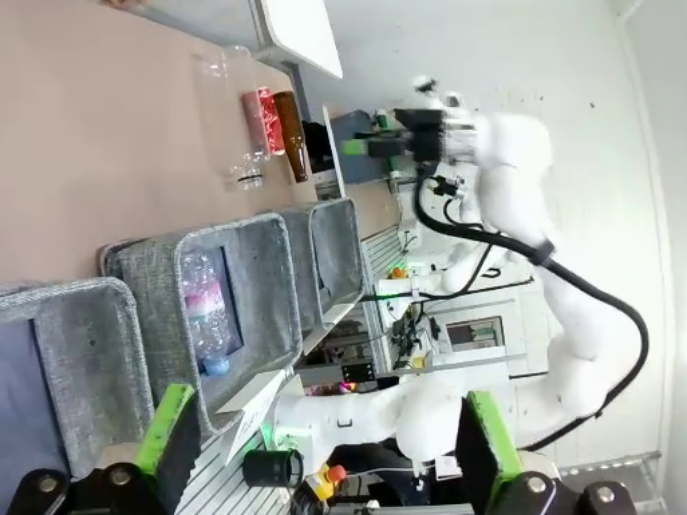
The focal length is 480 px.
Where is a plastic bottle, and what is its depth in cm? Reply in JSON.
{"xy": [200, 285], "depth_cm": 65.0}
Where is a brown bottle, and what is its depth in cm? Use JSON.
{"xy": [287, 106], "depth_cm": 100.6}
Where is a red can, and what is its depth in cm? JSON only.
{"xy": [260, 109], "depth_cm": 87.8}
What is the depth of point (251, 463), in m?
0.937
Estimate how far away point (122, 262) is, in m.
0.471
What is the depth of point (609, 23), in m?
2.264
